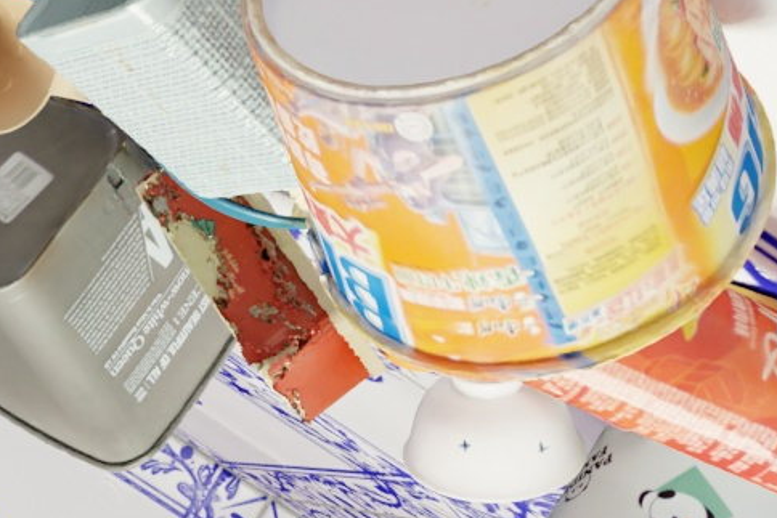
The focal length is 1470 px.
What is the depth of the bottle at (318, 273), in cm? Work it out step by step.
Endpoints: (265, 193), (382, 376)
Real size ≈ 12.4 cm
Apparent size = sqrt((382 - 265)^2 + (376 - 193)^2) = 217 px
Distance from the camera = focal length * real size / apparent size = 1470 * 12.4 / 217 = 84.0 cm
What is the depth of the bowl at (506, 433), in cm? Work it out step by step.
Endpoints: (403, 448), (588, 447)
Real size ≈ 11.9 cm
Apparent size = sqrt((588 - 403)^2 + (448 - 447)^2) = 185 px
Distance from the camera = focal length * real size / apparent size = 1470 * 11.9 / 185 = 94.6 cm
